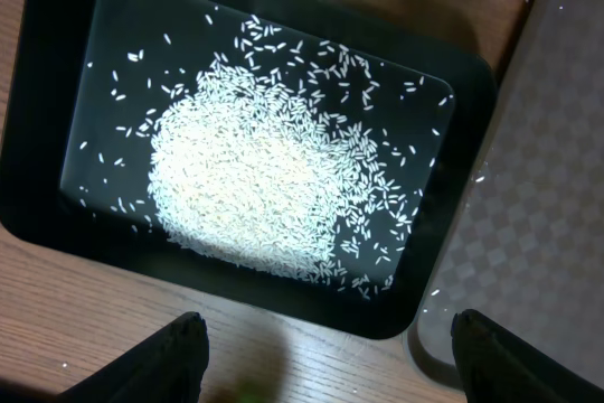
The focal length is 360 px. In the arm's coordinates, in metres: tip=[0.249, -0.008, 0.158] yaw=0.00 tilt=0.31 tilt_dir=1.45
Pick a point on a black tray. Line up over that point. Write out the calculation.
Black tray: at (39, 216)
Spot straight below the gripper: (316, 215)
Offset right in the picture ≈ -0.184 m
Offset up in the picture ≈ 0.002 m
Picture right, in the arm's axes = (cos(yaw), sin(yaw)) = (cos(0.00), sin(0.00)) = (1.000, 0.000)
Picture up, in the arm's axes = (-sin(yaw), cos(yaw)) = (0.000, 1.000)
Move = offset right × picture right + offset up × picture up = -0.184 × (1.000, 0.000) + 0.002 × (0.000, 1.000) = (-0.184, 0.002) m
Goal = tip + move = (0.249, -0.008) + (-0.184, 0.002) = (0.065, -0.006) m
Length of the move = √((-0.184)² + 0.002²) = 0.184 m
Lined up already (within 0.02 m)? 0.184 ≥ 0.02, so no
